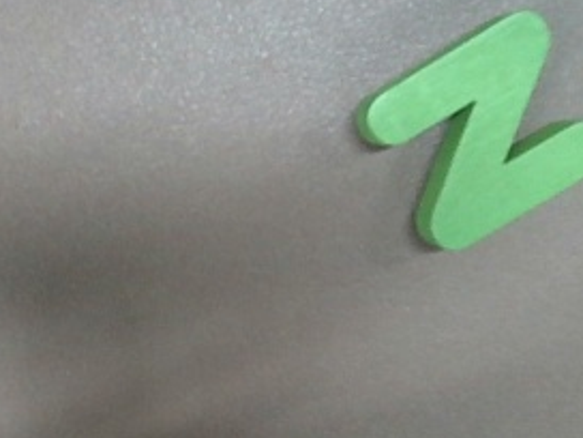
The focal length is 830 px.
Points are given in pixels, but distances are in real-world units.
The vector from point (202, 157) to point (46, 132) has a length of 2.7 cm.
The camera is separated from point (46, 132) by 14.0 cm.
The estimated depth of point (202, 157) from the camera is 14.4 cm.
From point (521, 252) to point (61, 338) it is 8.3 cm.
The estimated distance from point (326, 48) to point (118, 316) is 5.8 cm.
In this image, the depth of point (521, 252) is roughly 15.3 cm.
